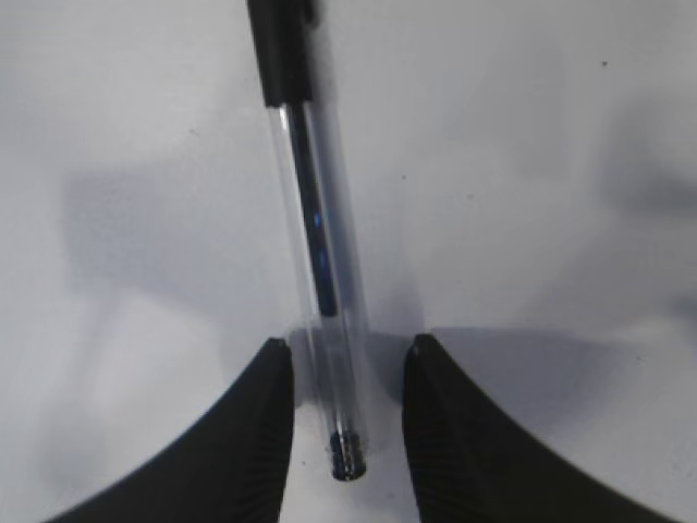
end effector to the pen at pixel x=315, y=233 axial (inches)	0.3
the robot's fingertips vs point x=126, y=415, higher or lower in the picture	higher
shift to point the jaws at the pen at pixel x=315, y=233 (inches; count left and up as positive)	[0.3, 1.0]
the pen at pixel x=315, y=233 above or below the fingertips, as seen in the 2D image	above
